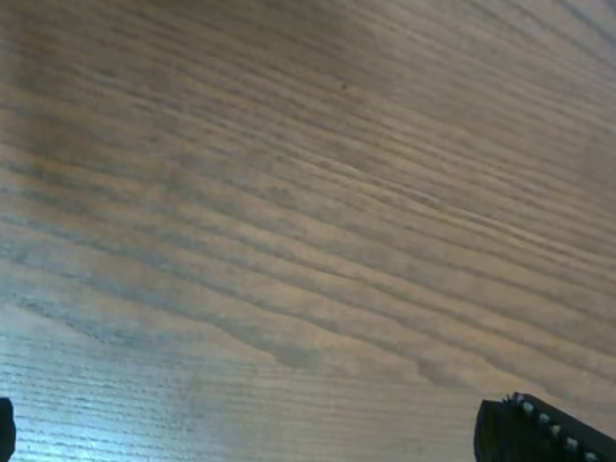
Q1. Can you measure the surface at (224, 332) to the surface at (510, 42)?
A1. 8.3 inches

Q2. For this image, determine the depth of the surface at (610, 135).
A2. 12.7 inches

Q3. What distance separates the surface at (192, 354) from the camera?
A3. 8.8 inches

